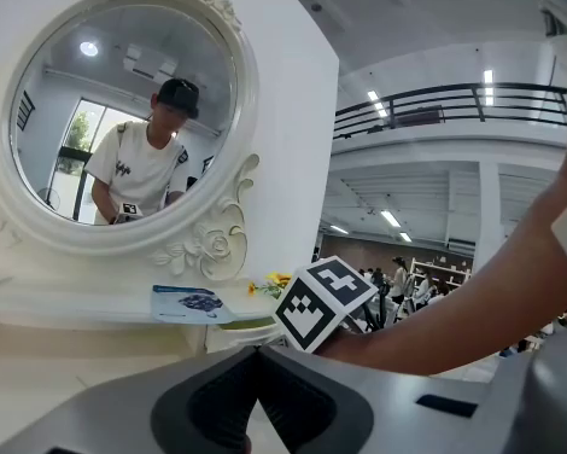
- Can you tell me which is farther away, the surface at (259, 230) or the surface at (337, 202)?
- the surface at (337, 202)
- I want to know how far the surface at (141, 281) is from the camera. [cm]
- 25.7 cm
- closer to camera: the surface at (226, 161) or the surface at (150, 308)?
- the surface at (150, 308)
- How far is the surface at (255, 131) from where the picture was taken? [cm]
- 41.1 cm
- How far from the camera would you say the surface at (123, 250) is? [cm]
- 23.1 cm
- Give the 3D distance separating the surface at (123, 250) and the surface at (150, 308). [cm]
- 12.0 cm
